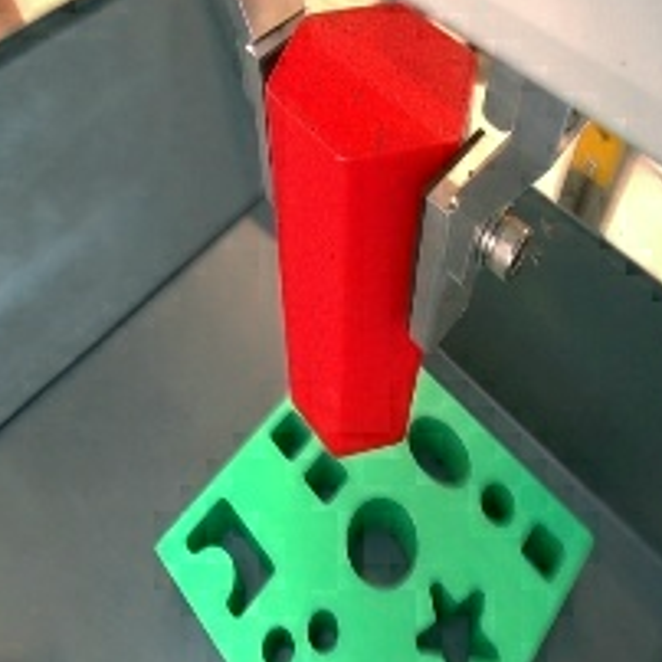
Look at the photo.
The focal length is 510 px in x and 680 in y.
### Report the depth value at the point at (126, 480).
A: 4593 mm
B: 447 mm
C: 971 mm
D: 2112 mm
B: 447 mm

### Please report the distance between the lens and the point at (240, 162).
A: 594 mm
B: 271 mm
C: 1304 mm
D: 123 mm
A: 594 mm

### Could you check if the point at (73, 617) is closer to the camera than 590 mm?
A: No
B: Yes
B: Yes

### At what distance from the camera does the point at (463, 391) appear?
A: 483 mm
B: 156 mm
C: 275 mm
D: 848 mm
A: 483 mm

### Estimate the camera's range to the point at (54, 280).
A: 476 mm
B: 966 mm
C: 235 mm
A: 476 mm

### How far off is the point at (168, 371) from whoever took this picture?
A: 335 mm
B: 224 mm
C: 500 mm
C: 500 mm

